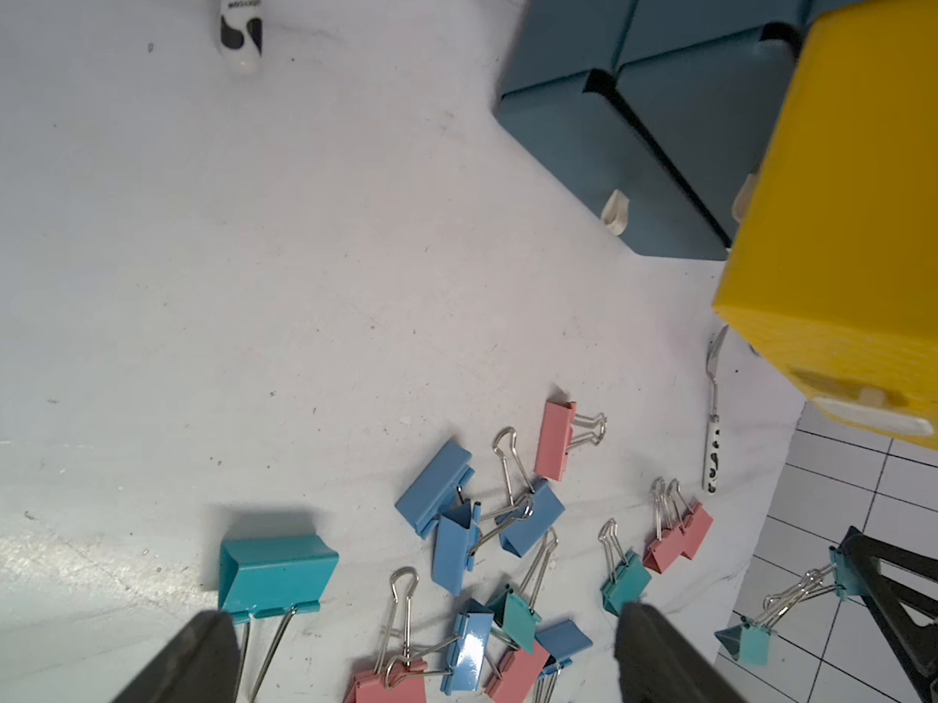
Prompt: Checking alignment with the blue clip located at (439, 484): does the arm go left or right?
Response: Right

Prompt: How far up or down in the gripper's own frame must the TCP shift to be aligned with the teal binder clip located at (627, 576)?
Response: 303 mm down

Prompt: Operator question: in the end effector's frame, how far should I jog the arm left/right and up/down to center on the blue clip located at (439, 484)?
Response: 17 mm right, 120 mm down

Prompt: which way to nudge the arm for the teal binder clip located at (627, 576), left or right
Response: Right

